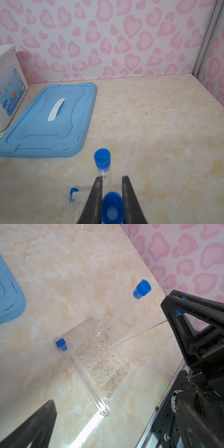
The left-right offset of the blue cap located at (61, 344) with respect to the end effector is ninety-seven millimetres left.
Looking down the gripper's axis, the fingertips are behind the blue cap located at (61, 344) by one hundred forty-three millimetres.
